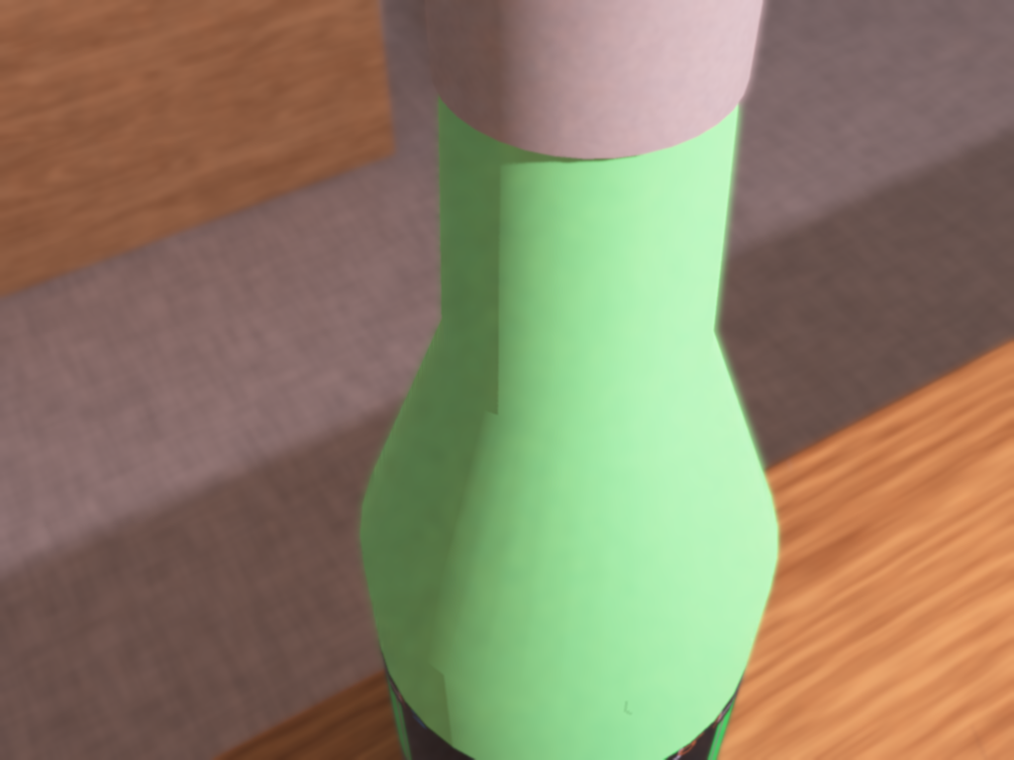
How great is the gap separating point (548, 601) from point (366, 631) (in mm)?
880

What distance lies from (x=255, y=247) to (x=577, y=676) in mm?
1220

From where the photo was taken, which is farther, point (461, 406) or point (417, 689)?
point (417, 689)

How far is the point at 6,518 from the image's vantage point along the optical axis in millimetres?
1069

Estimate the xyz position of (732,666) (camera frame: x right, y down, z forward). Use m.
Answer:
(0.031, 0.039, 0.156)

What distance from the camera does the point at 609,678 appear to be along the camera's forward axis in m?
0.14

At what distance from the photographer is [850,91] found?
1.49 meters

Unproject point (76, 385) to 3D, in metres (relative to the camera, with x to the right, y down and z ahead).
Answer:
(-0.445, 0.006, 1.176)

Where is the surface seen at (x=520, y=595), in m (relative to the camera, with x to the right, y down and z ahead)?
(0.002, 0.026, 0.136)

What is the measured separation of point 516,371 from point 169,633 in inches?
37.11

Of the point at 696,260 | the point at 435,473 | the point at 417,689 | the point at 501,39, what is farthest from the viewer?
the point at 417,689

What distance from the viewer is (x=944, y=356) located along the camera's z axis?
118.5 centimetres

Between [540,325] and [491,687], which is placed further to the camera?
[491,687]

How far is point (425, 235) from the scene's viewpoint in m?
1.32

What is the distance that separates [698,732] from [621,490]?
56mm

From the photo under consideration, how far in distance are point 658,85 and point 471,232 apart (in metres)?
0.03

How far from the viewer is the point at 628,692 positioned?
14.4 cm

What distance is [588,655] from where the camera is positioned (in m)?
0.14

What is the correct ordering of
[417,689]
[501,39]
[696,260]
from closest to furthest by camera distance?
[501,39] < [696,260] < [417,689]

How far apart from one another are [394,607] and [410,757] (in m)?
0.05

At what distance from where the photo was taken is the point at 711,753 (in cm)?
18.2

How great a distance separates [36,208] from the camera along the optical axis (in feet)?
3.96
